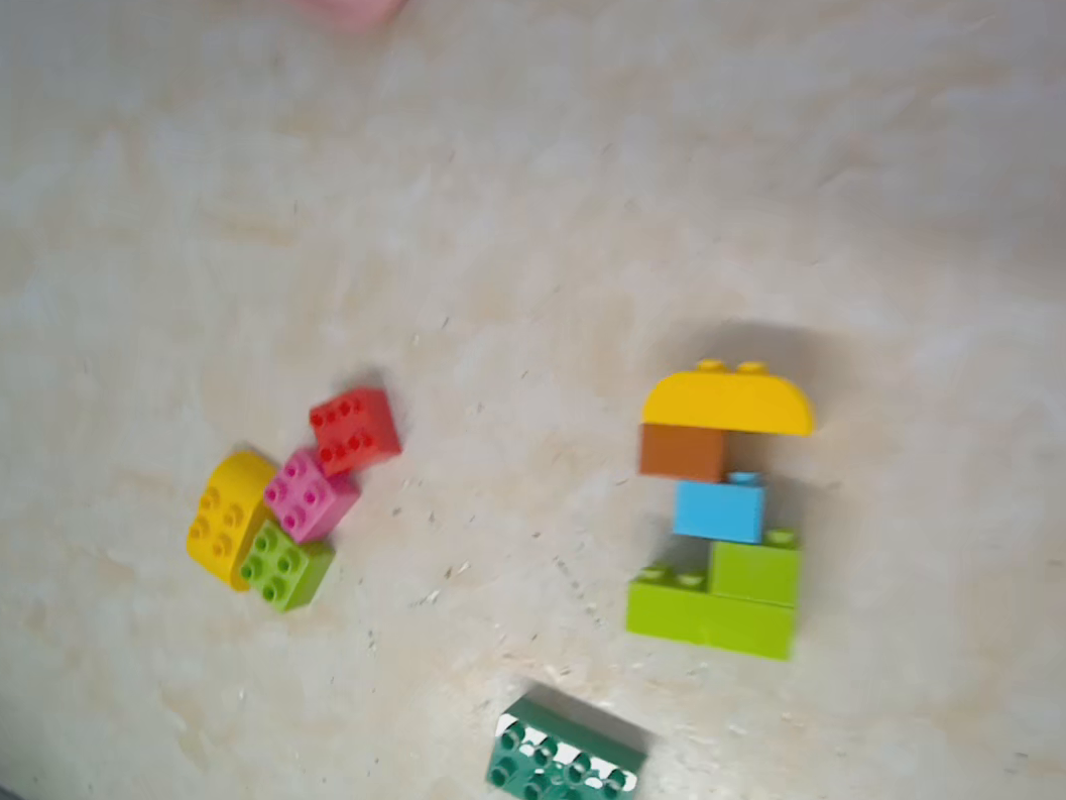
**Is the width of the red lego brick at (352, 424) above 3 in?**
no

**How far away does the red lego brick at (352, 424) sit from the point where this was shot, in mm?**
322 mm

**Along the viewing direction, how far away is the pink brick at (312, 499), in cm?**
32.9 cm

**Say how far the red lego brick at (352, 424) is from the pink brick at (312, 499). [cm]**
4.1 cm

